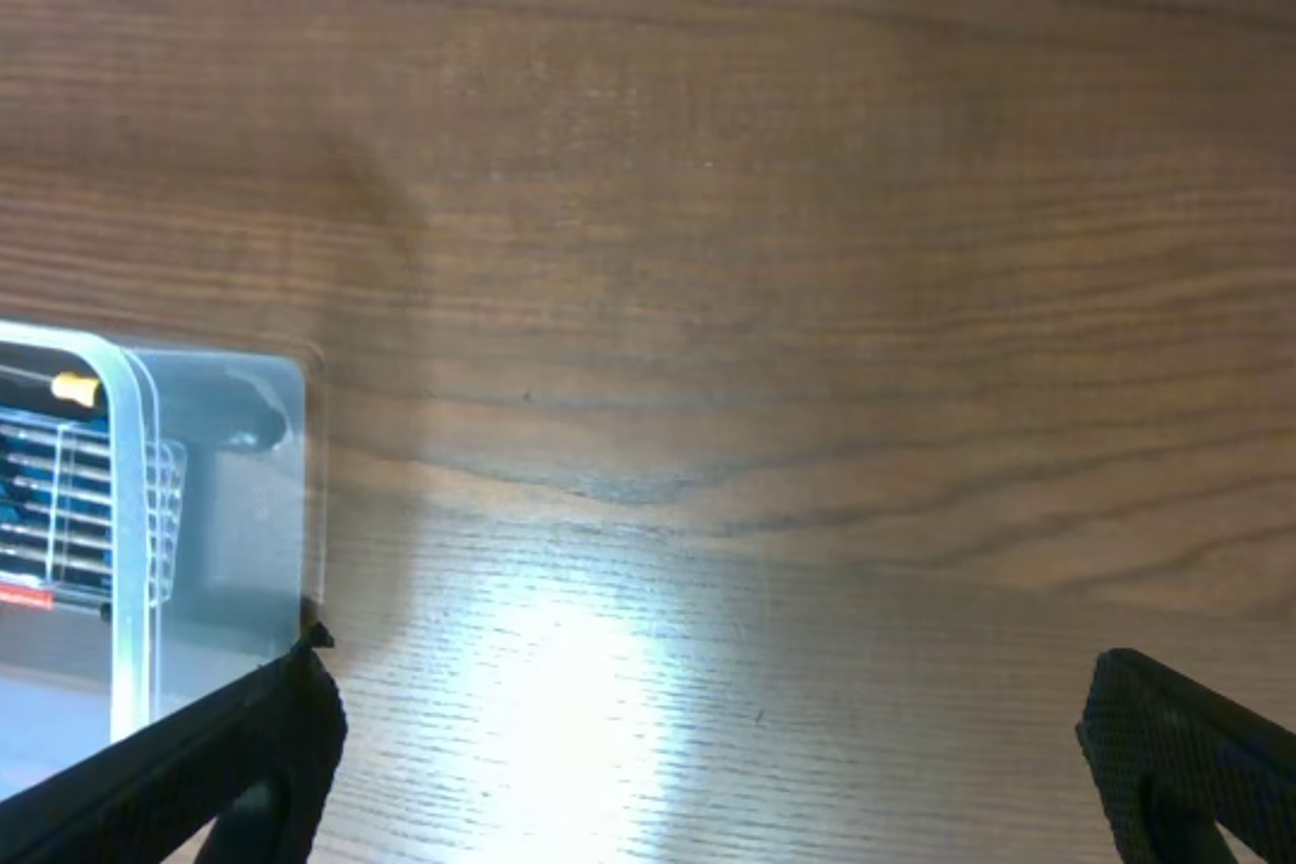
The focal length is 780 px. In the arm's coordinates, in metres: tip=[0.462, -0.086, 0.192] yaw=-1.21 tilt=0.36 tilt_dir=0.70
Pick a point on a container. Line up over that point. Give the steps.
Container: pixel (128, 507)
Going straight down, the gripper lands at: (773, 473)
Gap right in the image ≈ -0.185 m
Gap up in the image ≈ -0.002 m
Image right, in the arm's axes = (cos(yaw), sin(yaw)) = (cos(-1.21), sin(-1.21)) = (0.353, -0.936)
Image up, in the arm's axes = (-sin(yaw), cos(yaw)) = (0.936, 0.353)
Move = gap right · image right + gap up · image up = -0.185 · (0.353, -0.936) + (-0.002) · (0.936, 0.353) = (-0.067, 0.172) m
Target = tip + move = (0.462, -0.086) + (-0.067, 0.172) = (0.395, 0.086) m
Distance to move = √((-0.067)² + 0.172²) = 0.185 m
Lined up to begin with (within 0.02 m)? 0.185 ≥ 0.02, so no
